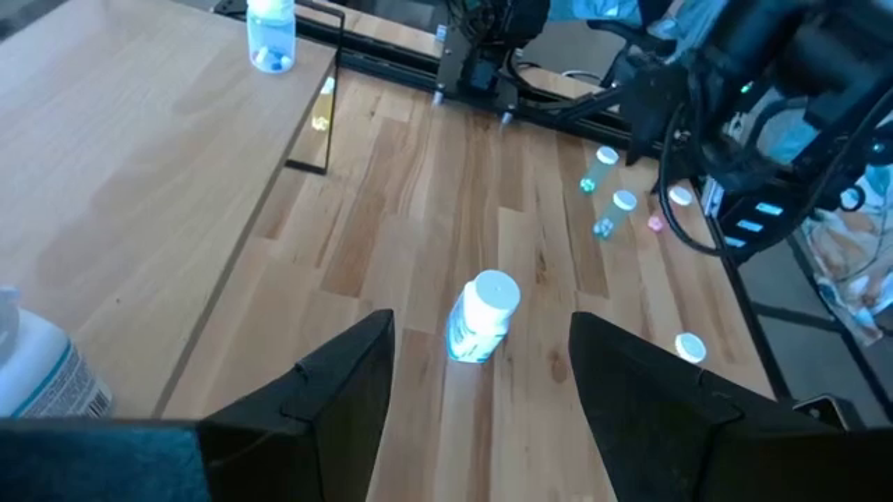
Query: Does nudging the white cap at 689,346 on its left side, as the camera sees it, move it farther or closer, relative to the white bottle at 489,300?
Result: farther
Query: To lose sight of the white cap at 689,346 as quickly as possible by panning, which way should the camera go, left or right?
Result: left
